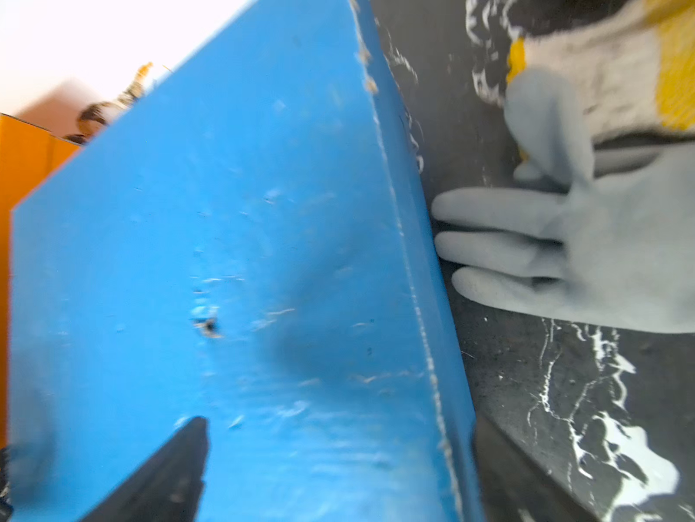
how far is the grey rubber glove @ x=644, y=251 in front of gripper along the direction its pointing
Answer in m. About 0.063 m
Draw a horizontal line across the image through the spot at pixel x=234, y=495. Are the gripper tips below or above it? Above
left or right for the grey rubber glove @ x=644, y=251 Right
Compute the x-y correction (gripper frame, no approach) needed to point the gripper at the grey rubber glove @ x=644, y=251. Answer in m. Right 0.141 m, up 0.032 m
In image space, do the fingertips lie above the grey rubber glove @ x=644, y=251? No
